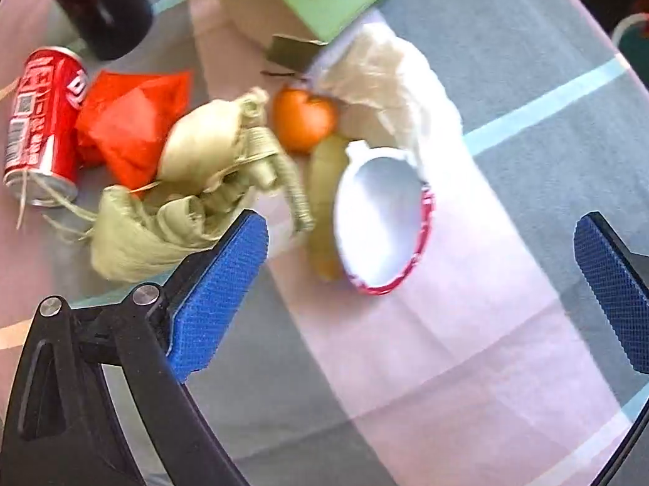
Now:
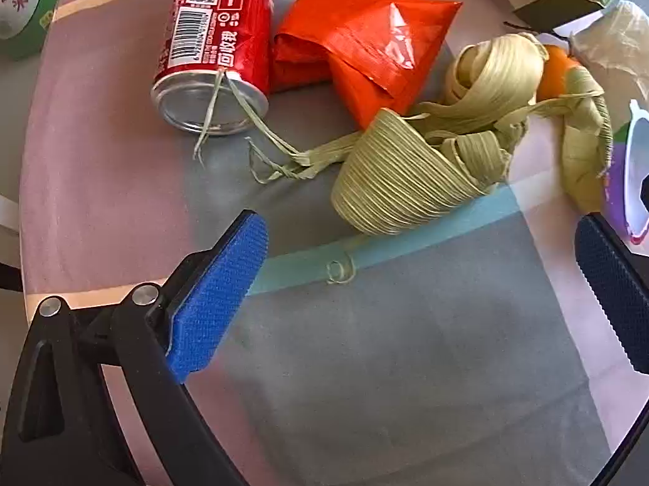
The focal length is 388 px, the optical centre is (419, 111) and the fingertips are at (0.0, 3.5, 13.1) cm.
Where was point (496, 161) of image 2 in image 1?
[186, 225]
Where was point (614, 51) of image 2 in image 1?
[358, 84]
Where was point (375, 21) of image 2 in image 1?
[126, 106]
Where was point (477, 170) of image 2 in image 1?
[179, 233]
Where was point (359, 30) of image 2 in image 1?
[114, 116]
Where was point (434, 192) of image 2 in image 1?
[141, 252]
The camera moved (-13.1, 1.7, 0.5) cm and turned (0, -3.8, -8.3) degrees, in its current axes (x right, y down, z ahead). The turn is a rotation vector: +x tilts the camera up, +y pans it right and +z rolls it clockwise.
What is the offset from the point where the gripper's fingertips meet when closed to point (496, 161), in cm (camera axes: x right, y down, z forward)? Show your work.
Same point in image 1: (186, 225)
Lens distortion: too large to triangulate
Estimated depth ≈ 14.8 cm
Right of the camera = (x − centre x) × depth ÷ focal length = (496 − 419) × 14.8 ÷ 388 = 2.9 cm
Down from the camera = (y − centre y) × depth ÷ focal length = (161 − 111) × 14.8 ÷ 388 = 1.9 cm
Offset = (right, down, depth) − fingertips = (2.9, 1.9, 14.8) − (0.0, 3.5, 13.1) = (2.9, -1.6, 1.7) cm
Would closing now pinch that exact spot? no
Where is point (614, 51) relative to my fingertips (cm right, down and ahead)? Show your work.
Same point in image 1: (358, 84)
Lens distortion: too large to triangulate
Estimated depth ≈ 20.5 cm
Right of the camera ≈ 11.5 cm
Down from the camera ≈ -3.5 cm
Offset = (right, down, depth) − fingertips = (11.5, -3.5, 20.5) − (0.0, 3.5, 13.1) = (11.5, -7.0, 7.4) cm
Would closing now pinch that exact spot? no
